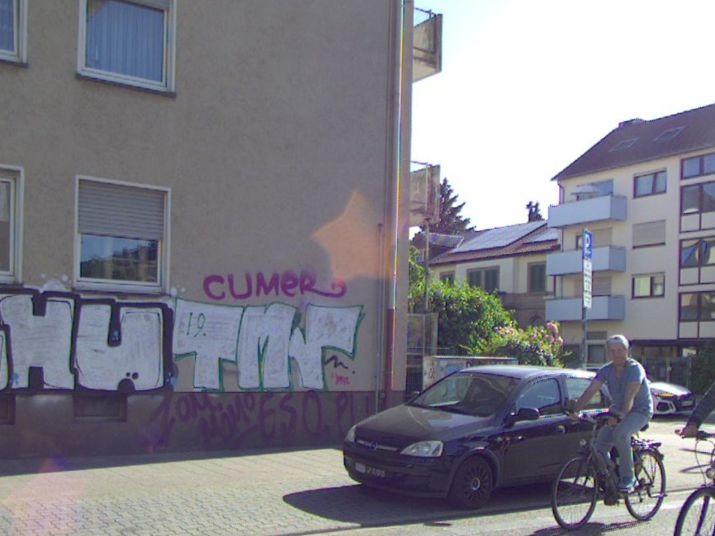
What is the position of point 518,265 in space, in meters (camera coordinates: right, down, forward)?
(10.26, -0.05, 54.40)

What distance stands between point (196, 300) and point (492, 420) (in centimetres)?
474

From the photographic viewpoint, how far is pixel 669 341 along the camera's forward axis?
46.1 meters

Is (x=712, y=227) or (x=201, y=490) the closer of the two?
(x=201, y=490)

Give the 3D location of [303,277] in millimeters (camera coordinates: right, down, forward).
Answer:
(-865, 155, 12676)

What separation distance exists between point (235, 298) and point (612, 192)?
40.4m

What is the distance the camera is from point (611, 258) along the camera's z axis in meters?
48.2

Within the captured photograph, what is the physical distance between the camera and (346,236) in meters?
13.2

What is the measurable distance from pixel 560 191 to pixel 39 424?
46.0m

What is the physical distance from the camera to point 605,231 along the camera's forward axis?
4973 centimetres

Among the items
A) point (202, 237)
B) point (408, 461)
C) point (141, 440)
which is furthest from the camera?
point (202, 237)

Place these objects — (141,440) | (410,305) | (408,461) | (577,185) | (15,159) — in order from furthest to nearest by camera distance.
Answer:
(577,185) → (410,305) → (141,440) → (15,159) → (408,461)

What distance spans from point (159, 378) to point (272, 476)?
261cm

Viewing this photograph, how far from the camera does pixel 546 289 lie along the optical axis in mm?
52607

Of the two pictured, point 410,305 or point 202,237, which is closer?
point 202,237

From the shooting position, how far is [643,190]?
158 feet

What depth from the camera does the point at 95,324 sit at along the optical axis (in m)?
10.5

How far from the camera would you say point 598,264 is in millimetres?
49589

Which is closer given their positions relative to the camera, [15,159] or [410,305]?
[15,159]

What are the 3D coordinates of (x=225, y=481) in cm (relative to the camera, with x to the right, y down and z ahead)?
(-150, 233, 887)

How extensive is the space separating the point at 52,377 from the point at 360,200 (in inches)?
228

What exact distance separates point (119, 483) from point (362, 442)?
2.66 m

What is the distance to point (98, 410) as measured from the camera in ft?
34.6
